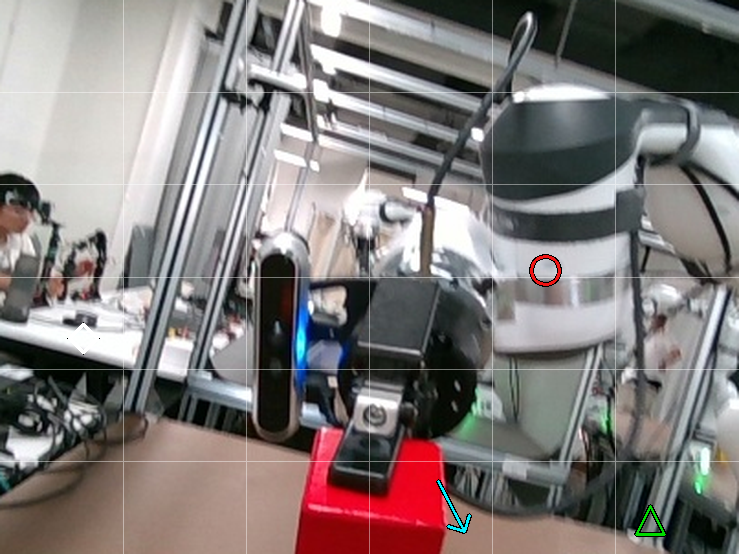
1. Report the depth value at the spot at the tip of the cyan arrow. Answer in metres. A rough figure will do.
1.3 metres.
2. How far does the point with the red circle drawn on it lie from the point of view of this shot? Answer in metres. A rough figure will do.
0.5 metres.
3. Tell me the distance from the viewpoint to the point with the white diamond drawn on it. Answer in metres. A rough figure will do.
2.3 metres.
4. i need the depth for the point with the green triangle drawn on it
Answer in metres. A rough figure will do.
1.6 metres.
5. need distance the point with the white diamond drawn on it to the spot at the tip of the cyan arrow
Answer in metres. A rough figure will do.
1.5 metres.
